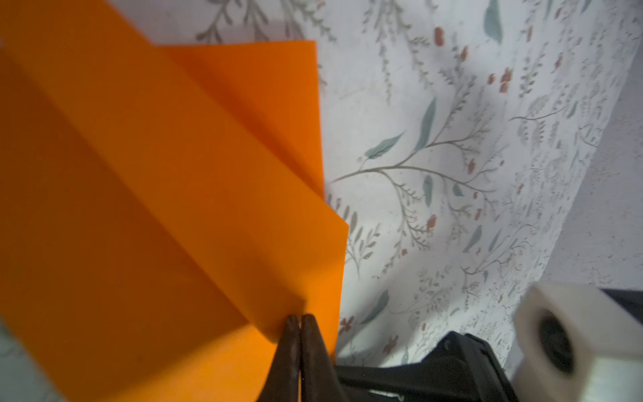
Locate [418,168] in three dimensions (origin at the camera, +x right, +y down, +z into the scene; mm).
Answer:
(68, -17, 132)

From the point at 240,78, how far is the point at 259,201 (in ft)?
0.120

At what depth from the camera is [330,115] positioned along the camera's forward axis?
9.0cm

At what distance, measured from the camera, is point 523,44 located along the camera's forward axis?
0.531 feet

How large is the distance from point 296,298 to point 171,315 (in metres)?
0.047

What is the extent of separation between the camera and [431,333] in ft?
0.716

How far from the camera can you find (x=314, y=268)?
10.0cm

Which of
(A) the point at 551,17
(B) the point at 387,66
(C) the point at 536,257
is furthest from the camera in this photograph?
(C) the point at 536,257

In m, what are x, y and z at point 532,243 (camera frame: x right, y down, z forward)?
(0.363, 0.066, 0.353)

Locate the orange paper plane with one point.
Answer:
(156,174)

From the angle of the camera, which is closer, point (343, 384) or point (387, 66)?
point (387, 66)

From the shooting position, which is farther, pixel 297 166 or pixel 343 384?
pixel 343 384

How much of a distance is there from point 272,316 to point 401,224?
92 millimetres

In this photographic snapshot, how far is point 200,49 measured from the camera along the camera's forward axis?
0.061 meters

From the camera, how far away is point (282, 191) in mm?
83

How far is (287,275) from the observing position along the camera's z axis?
9.2cm

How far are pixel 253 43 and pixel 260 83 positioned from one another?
1.0cm

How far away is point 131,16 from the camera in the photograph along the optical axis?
0.176ft
